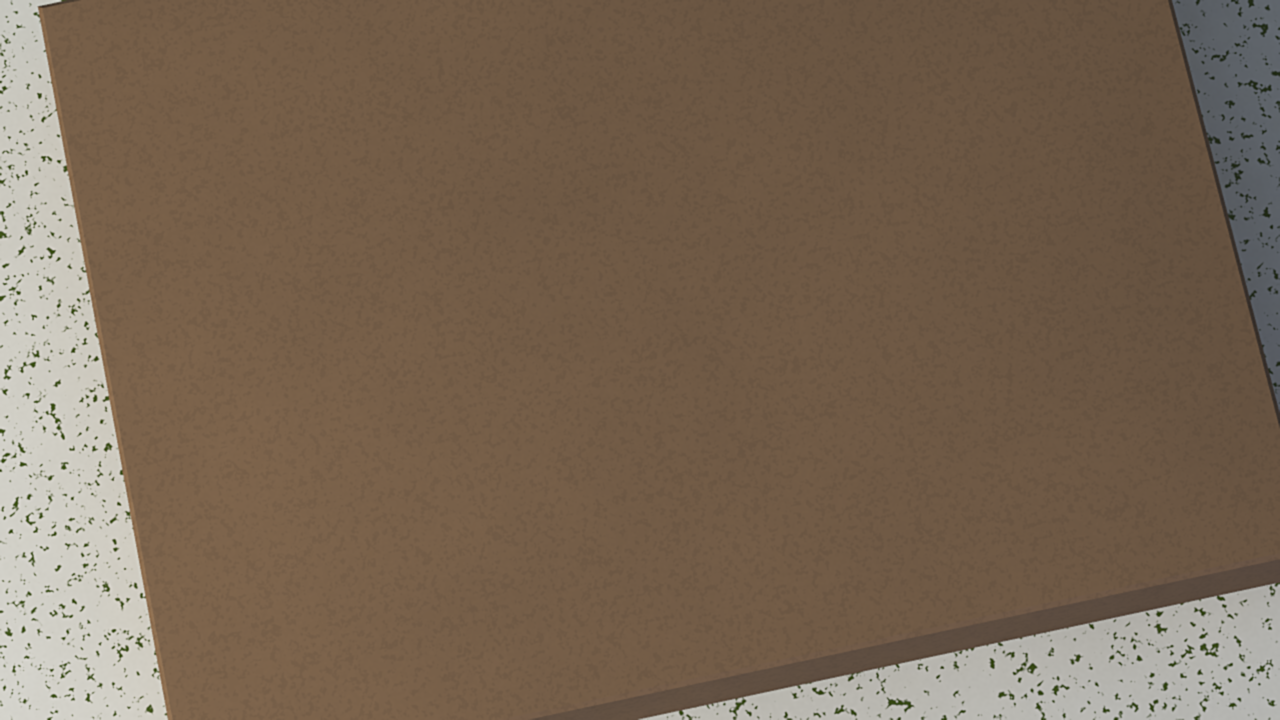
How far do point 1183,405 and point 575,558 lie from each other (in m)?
0.10

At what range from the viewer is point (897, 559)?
1.752ft

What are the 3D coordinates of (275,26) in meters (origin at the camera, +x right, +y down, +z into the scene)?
(-0.058, -0.053, 0.554)

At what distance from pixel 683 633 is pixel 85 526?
10.3 centimetres

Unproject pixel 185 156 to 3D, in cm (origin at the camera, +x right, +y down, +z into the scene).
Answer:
(-7.1, -3.2, 55.0)

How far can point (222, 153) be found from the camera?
0.55 meters

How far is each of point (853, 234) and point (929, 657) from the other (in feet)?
0.23

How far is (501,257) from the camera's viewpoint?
54.5 cm

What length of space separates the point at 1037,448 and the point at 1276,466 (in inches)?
1.44

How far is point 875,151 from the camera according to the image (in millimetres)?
549

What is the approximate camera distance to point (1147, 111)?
0.55 m

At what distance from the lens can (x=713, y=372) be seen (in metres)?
0.54

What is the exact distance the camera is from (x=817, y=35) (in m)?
0.55

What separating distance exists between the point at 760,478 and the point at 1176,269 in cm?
7.3

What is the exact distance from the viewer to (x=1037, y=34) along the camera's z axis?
0.55 m

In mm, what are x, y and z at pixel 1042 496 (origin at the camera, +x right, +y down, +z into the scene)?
(61, 21, 536)

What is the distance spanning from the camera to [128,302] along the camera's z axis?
544 mm

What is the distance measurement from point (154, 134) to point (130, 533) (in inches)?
2.57
